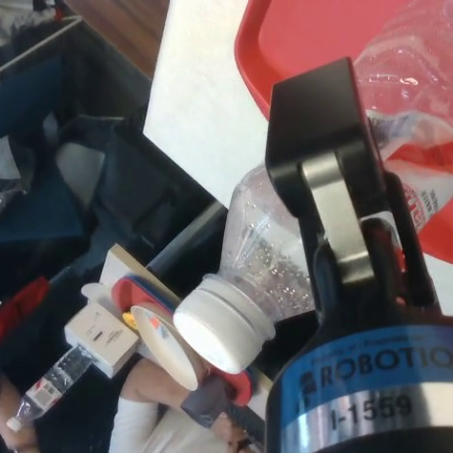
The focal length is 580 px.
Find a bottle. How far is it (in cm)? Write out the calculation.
Position in the image: (72, 364)
Edges: (39, 380), (58, 400)
Size in the image = sqrt((58 - 39)^2 + (400 - 380)^2) = 28 px
Real size: about 5.9 cm
Distance = focal length * real size / size in the image = 580 * 5.9 / 28 = 122.2 cm
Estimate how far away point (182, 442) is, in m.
1.78
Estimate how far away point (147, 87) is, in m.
1.99
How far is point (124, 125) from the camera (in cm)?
139.1
